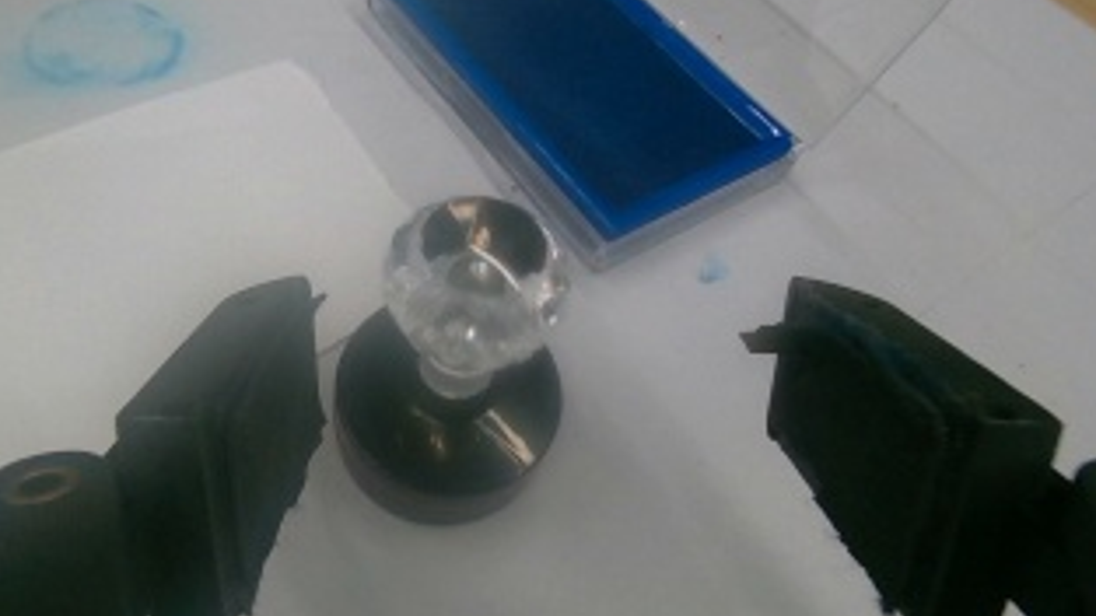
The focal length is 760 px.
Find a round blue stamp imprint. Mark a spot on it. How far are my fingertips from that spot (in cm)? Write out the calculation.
Where the fingertips would meet: pixel (545, 352), depth: about 11.2 cm
Round blue stamp imprint: pixel (103, 40), depth: about 24.9 cm
Ahead = object depth - fingertip depth = 24.9 - 11.2 = 13.7 cm
Right of the fingertips: about -13.4 cm
Down from the fingertips: about -9.5 cm
Total distance = sqrt(ahead^2 + right^2 + down^2) = sqrt(13.7^2 + (-13.4)^2 + (-9.5)^2) = 21.4 cm
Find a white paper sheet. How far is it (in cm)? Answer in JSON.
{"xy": [5, 281], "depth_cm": 19.6}
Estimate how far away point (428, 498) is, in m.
0.17
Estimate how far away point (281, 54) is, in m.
0.26
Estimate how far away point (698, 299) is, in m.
0.23
